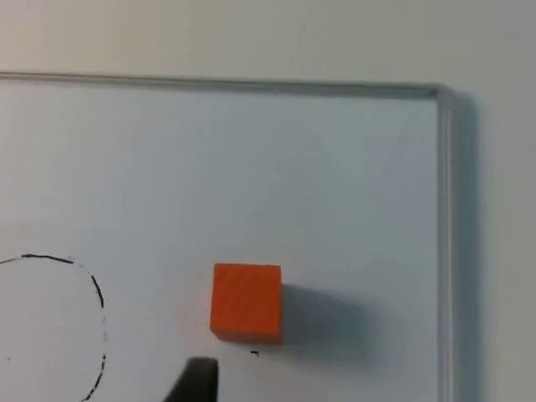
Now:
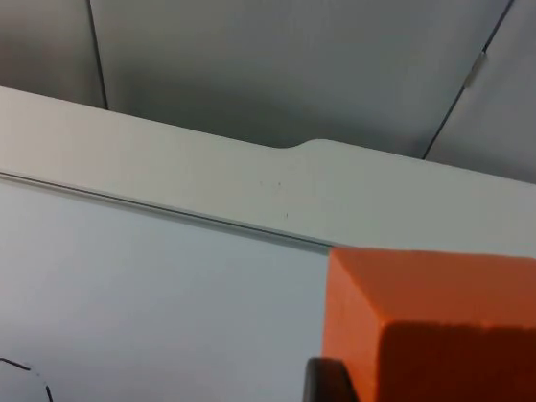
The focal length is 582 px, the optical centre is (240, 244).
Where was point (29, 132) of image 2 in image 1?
[33, 23]
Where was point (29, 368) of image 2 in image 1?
[72, 262]
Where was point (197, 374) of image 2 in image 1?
[238, 245]
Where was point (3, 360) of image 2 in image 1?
[46, 257]
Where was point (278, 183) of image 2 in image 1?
[305, 23]
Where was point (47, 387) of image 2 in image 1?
[92, 276]
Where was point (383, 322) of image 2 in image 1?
moved
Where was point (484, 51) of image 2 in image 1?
out of view
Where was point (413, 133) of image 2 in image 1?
out of view
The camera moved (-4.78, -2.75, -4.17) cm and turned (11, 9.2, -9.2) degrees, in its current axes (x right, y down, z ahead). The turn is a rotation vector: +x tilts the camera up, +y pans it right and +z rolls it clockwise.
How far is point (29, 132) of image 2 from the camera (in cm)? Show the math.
Same point in image 1: (33, 23)
Lens distortion: small
Without the rotation = (33, 23) rotated by (-11, -9.2, 9.2) degrees = (-33, 96)
Shift in x = -33 − 29 = -62 px
Pixels from centre = -33 − 240 = -273 px
Depth = (focal length × move right − pixels from centre × move ahead) / shift = (582 × (-4.78) − (-273) × (-4.17)) / (-62) = (-2781.96 − 1138.41) / (-62) = -3920.37 / (-62) = 63.2 cm
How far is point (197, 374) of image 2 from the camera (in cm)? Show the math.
Same point in image 1: (238, 245)
Lens distortion: small
Without the rotation = (238, 245) rotated by (-11, -9.2, 9.2) degrees = (134, 351)
Shift in x = 134 − 197 = -63 px
Pixels from centre = 134 − 240 = -106 px
Depth = (focal length × move right − pixels from centre × move ahead) / shift = (582 × (-4.78) − (-106) × (-4.17)) / (-63) = (-2781.96 − 442.02) / (-63) = -3223.98 / (-63) = 51.2 cm
